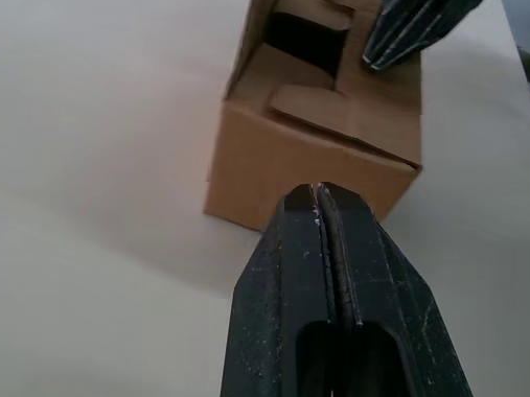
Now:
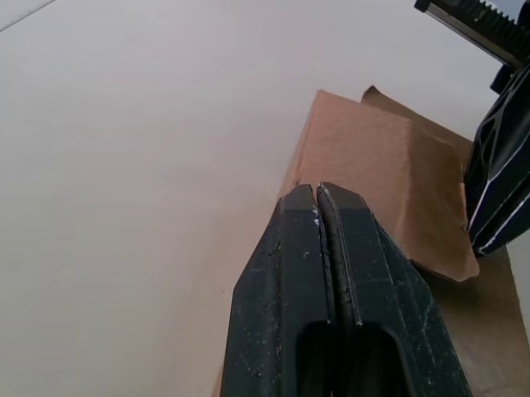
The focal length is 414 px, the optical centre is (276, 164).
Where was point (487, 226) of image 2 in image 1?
moved
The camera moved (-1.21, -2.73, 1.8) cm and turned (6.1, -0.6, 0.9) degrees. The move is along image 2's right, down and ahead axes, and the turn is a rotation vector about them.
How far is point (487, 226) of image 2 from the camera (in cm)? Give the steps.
Match in image 1: it moved, so can't triangulate
Estimated depth ≈ 10.8 cm
